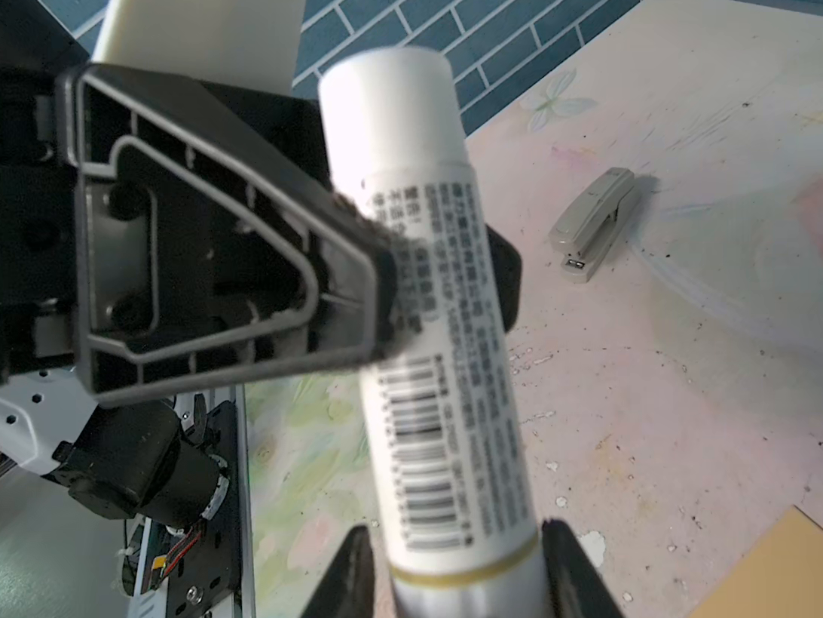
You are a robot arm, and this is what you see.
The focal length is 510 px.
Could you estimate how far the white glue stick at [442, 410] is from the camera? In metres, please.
0.077 metres

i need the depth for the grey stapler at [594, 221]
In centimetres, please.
43.4 centimetres

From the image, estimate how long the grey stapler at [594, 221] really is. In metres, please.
0.100 metres

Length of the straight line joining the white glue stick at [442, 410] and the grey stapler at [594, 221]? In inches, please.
15.0 inches

